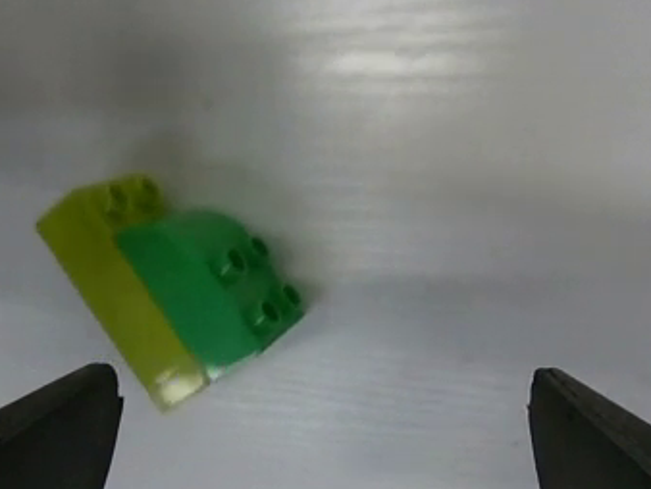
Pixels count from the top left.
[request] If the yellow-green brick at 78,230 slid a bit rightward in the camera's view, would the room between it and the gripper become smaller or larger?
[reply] Smaller.
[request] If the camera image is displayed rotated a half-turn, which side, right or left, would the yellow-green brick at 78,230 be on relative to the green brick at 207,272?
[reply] Right.
